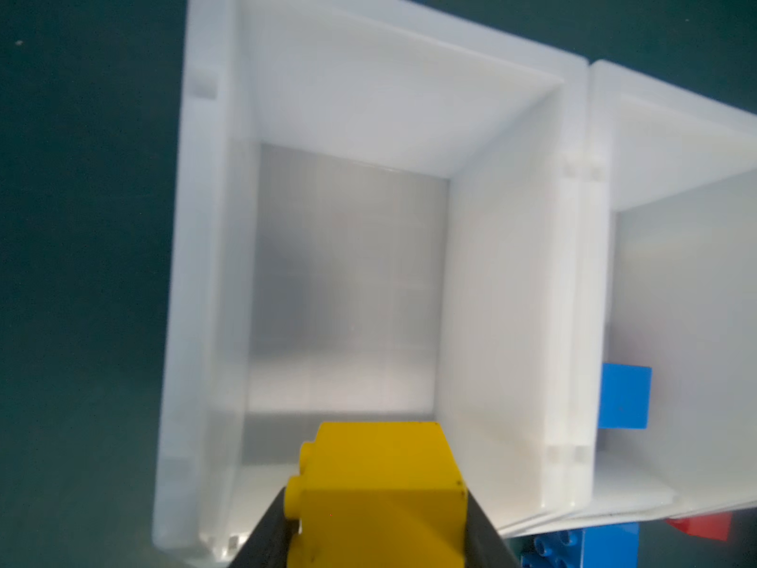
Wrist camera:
Which way would a fan aimed from the yellow lego at column 376, row 497 at the blue lego at column 622, row 392 push the air, left or right as seen by the camera? right
Wiping the photo from its left edge toward its right edge, which gets reached sooner, the blue lego at column 622, row 392 or the yellow lego at column 376, row 497? the yellow lego
Which of the yellow lego at column 376, row 497 or the blue lego at column 622, row 392 could the wrist camera touch with a longer straight move? the blue lego
If a torch held at the camera lights two identical objects, which ends up lit more strongly, the yellow lego at column 376, row 497 or the blue lego at column 622, row 392? the yellow lego
